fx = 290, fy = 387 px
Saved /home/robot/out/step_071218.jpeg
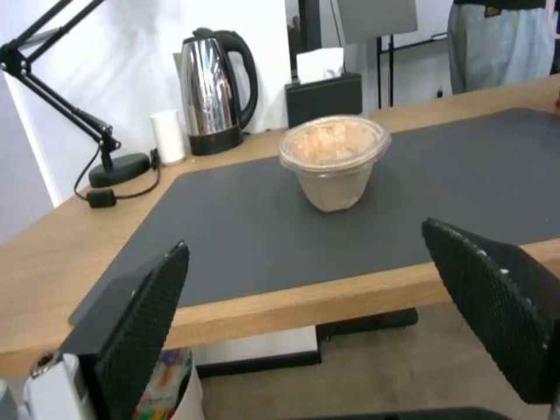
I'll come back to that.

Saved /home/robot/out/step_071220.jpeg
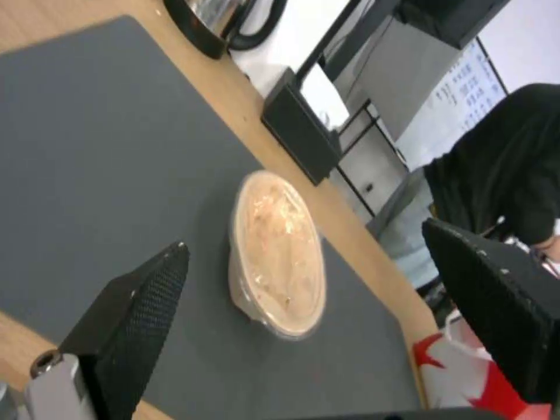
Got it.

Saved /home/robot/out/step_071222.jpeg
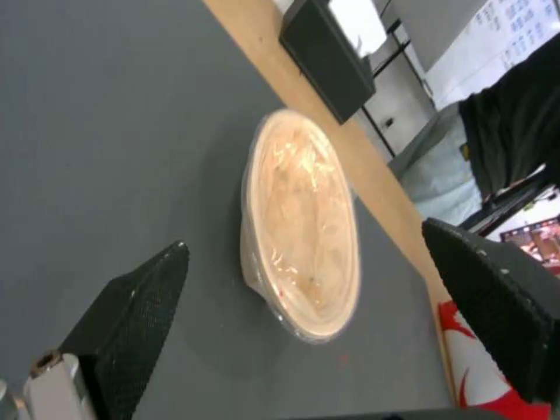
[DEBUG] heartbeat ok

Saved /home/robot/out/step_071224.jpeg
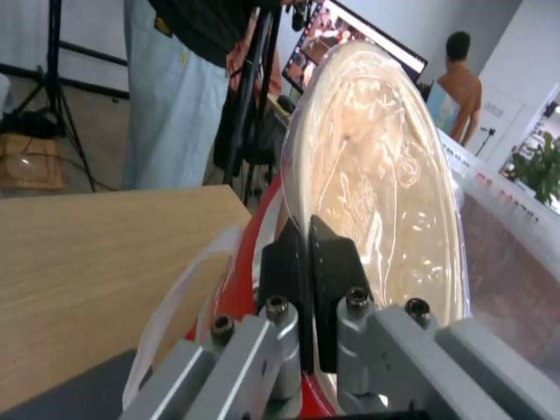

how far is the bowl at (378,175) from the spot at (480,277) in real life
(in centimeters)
18.5
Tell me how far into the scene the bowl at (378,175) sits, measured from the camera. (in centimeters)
20.7
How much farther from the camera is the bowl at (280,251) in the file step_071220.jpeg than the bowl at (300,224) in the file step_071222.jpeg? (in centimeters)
8.6
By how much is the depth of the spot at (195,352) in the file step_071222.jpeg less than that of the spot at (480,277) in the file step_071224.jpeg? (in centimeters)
9.9
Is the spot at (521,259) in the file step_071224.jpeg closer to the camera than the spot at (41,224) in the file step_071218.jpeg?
Yes.
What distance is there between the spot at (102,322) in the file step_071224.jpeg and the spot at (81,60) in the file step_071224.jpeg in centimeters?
226.1
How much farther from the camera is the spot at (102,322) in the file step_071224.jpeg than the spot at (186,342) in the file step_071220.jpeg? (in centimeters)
7.6
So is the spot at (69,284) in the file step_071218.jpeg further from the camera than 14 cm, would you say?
Yes.
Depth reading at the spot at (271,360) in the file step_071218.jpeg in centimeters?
127.2
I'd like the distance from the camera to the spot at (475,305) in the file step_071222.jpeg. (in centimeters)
9.0
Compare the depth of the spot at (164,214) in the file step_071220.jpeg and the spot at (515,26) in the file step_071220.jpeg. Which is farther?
spot at (515,26) in the file step_071220.jpeg
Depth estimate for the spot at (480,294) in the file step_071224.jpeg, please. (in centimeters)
29.6
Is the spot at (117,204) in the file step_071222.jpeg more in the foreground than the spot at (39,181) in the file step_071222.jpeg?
No.
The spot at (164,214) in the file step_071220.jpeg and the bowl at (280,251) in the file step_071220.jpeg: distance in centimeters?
16.6
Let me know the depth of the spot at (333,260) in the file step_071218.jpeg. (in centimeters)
28.5
